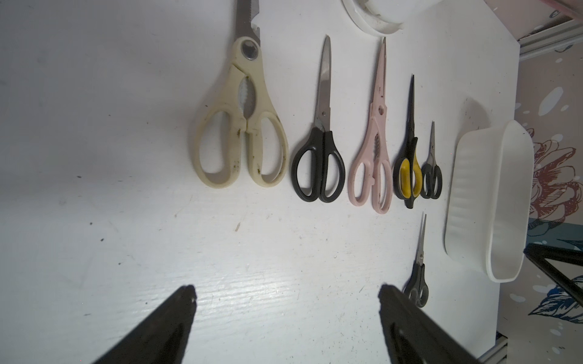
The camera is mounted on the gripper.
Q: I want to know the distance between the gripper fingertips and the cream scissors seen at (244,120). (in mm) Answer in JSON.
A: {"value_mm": 129}
